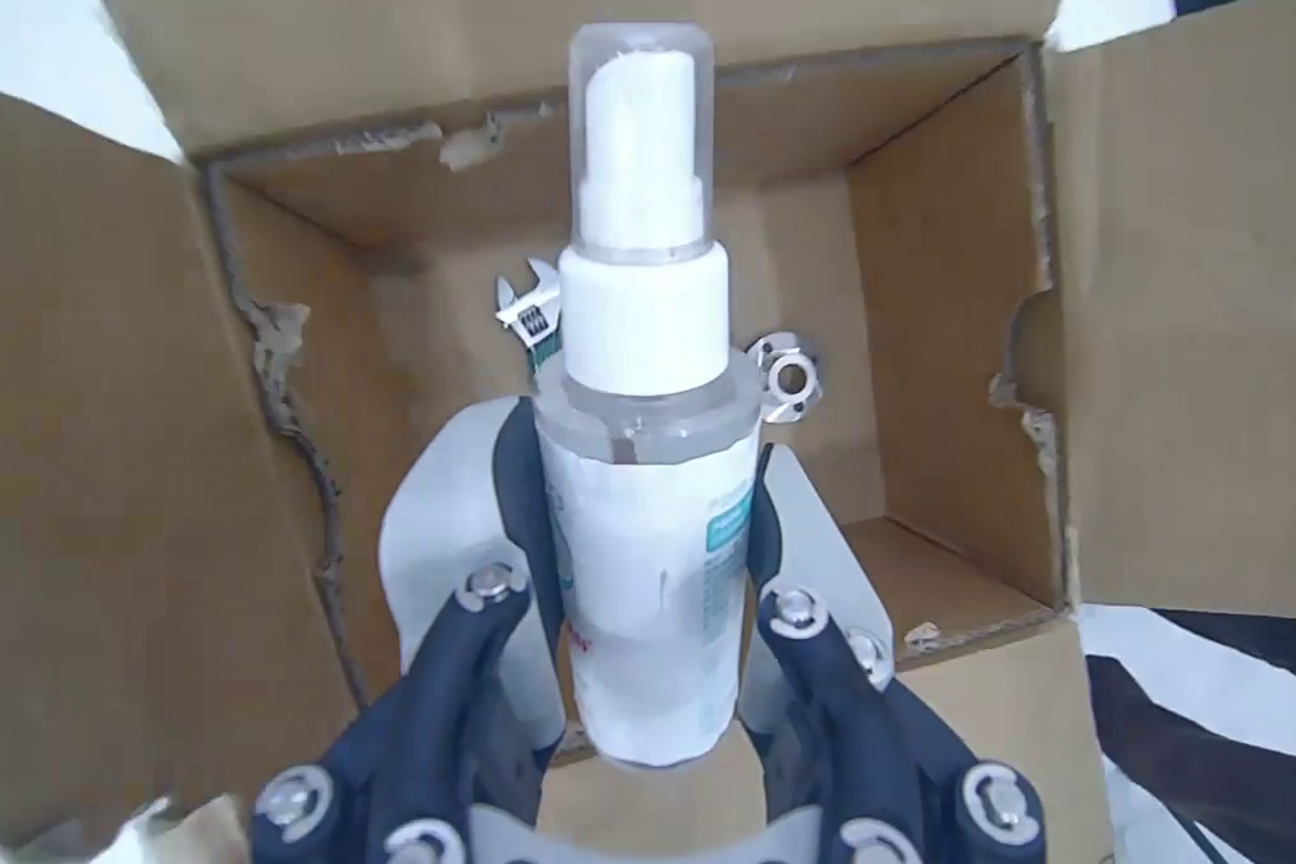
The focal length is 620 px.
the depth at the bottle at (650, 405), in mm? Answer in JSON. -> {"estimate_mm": 97}
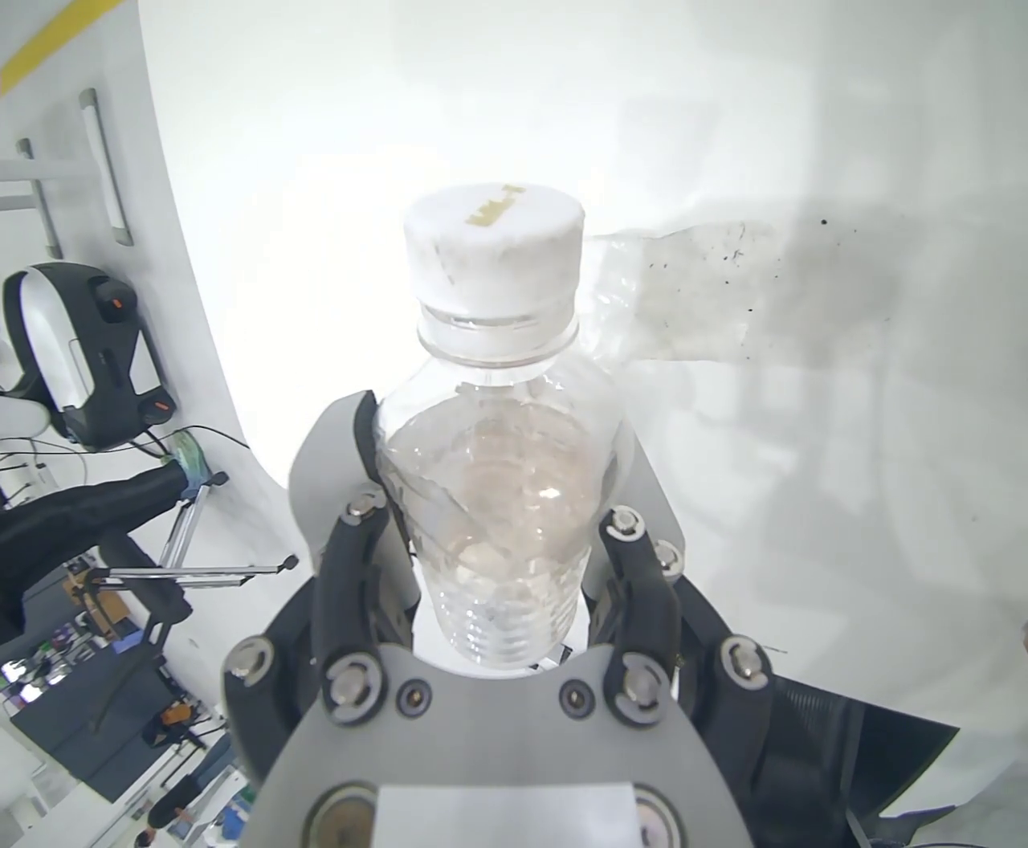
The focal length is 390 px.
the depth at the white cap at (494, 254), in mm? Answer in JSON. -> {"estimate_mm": 71}
